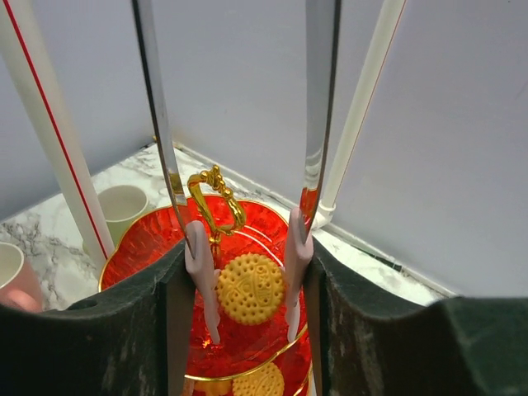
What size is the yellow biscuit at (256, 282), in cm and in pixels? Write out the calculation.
Physical span ≈ 2.9 cm
Endpoints: (226, 313), (276, 263)
Span in pixels = √((276 − 226)² + (313 − 263)²) = 71 px
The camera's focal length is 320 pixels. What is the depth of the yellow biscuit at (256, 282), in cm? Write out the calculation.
Depth = focal length × physical span / span in pixels = 320 × 2.9 / 71 = 13.1 cm
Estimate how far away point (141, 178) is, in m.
0.675
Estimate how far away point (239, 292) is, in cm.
13.4
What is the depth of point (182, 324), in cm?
11.0
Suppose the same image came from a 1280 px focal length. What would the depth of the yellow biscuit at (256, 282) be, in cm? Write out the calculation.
Depth = focal length × physical span / span in pixels = 1280 × 2.9 / 71 = 52.3 cm
